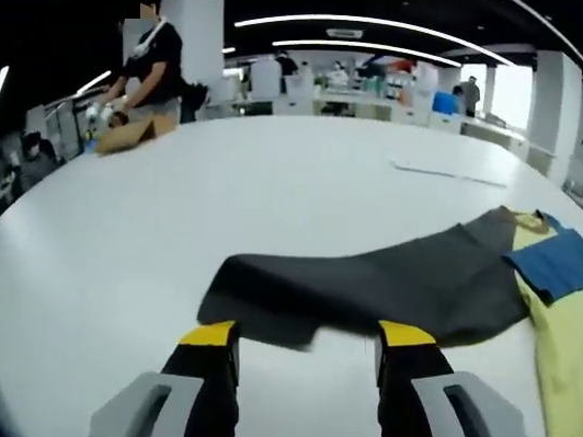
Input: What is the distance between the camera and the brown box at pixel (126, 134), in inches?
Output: 28.0
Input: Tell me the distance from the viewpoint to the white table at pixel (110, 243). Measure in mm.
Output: 245
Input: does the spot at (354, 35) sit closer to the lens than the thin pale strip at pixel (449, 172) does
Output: No
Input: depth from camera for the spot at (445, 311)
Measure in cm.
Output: 14.7
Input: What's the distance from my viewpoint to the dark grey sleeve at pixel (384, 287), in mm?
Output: 176
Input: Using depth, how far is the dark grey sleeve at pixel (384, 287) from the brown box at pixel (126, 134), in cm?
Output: 99.3
